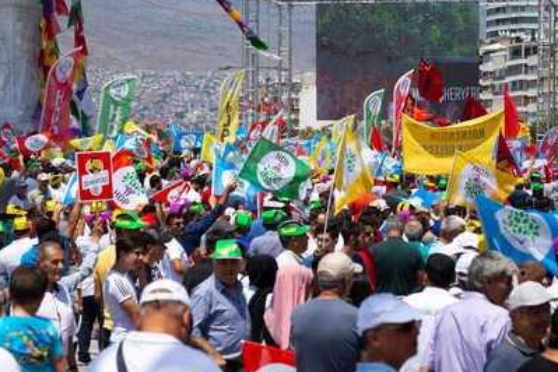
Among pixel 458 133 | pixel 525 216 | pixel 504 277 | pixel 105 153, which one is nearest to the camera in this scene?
pixel 504 277

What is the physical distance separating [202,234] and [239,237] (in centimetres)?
57

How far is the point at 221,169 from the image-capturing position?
15239 mm

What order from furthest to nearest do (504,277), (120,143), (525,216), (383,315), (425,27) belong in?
(425,27) > (120,143) > (525,216) > (504,277) > (383,315)

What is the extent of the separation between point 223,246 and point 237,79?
1808 cm

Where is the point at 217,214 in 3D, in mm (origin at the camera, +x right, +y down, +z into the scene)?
(-492, 229, 11698)

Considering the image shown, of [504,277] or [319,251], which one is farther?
[319,251]

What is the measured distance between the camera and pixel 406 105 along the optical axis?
3059cm

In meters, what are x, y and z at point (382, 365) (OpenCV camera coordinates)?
(0.36, 0.62, 5.03)

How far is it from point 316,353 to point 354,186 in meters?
7.00

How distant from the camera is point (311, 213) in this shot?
12.5 m

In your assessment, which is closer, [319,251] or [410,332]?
[410,332]

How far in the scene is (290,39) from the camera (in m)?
43.4

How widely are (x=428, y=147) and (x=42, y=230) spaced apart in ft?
22.9

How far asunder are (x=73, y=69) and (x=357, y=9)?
22863 millimetres

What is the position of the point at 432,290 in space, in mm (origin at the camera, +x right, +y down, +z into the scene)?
(779, 528, 7404)

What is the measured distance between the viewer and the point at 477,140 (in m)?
15.6

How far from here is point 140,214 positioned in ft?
40.2

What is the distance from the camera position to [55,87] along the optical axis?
2736cm

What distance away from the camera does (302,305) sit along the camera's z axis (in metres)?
6.87

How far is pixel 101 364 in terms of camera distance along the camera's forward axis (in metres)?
5.11

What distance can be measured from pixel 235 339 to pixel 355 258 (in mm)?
1673

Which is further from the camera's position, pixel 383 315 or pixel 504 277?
pixel 504 277
